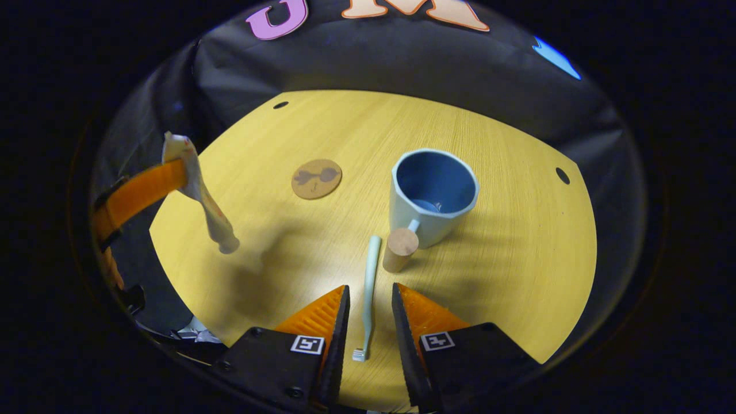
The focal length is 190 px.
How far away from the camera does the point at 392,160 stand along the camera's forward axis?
0.300 meters

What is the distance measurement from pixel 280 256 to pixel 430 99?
1.873 feet

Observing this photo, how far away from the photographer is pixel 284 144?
0.349 m

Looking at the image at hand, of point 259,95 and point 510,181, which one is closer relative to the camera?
point 510,181

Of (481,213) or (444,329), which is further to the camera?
(481,213)

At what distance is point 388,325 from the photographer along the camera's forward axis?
0.176 m

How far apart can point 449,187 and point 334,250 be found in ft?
0.546

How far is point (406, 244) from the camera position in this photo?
4.85 inches

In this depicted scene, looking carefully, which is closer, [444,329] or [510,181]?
[444,329]

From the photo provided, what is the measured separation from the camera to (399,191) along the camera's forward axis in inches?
5.67

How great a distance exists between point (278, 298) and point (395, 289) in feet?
0.537

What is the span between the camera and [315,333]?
0.076 m

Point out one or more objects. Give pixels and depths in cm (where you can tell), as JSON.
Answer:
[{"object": "yellow wooden tabletop", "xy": [517, 259], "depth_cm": 19.7}, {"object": "white toothpaste tube", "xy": [201, 195]}, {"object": "round brown coaster", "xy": [316, 179], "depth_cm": 28.6}, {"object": "thin pale green toothbrush", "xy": [368, 287], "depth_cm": 19.6}, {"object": "blue cup", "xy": [432, 198], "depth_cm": 23.7}]

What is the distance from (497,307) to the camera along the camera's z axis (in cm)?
16.6

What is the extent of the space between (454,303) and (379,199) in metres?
0.189

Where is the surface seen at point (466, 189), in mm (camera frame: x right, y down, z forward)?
(97, -25, 164)

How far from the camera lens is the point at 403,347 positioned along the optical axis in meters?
0.072

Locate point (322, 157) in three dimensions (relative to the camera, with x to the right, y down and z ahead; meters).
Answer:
(-0.084, -0.111, 0.315)
